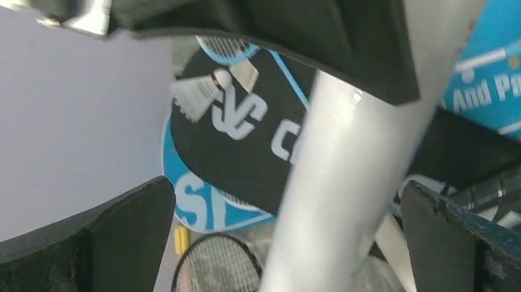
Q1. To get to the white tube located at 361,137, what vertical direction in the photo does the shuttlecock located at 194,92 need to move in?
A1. down

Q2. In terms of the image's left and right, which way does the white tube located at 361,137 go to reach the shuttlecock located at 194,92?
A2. left

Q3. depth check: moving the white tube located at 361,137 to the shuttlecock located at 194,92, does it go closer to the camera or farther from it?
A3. farther

